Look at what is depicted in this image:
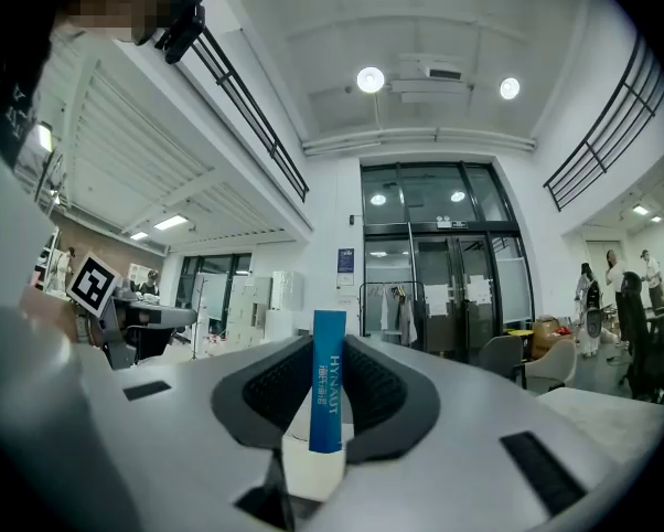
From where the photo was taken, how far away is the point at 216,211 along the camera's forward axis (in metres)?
2.608

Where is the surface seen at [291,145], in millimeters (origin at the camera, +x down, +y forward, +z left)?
(-2604, 3050, 864)

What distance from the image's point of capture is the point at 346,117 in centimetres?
347.6

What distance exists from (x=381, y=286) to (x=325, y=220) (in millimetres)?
1661

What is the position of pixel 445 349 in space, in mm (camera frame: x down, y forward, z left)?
(1449, 2426, -1938)

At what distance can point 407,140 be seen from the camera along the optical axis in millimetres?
3080

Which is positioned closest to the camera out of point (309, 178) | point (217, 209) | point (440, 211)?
point (217, 209)

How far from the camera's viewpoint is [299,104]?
9.451ft

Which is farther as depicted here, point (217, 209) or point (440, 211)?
point (440, 211)

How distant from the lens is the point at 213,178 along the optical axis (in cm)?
160.5

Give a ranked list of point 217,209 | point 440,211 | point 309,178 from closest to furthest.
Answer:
point 217,209
point 440,211
point 309,178

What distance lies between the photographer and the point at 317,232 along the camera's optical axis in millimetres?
3230

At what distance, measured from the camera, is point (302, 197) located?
3363 millimetres

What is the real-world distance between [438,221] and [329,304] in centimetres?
260.2

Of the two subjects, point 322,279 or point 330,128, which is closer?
point 322,279

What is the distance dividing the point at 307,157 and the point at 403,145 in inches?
93.69

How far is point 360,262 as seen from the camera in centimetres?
286.8

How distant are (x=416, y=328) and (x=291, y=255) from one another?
8.611 feet

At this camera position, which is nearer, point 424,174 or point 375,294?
point 375,294

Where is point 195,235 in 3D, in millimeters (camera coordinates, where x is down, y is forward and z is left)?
(-776, 3682, 3649)

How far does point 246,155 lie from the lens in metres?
1.470

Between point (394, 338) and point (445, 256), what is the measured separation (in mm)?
1755

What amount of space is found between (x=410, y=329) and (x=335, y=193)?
114.23 inches
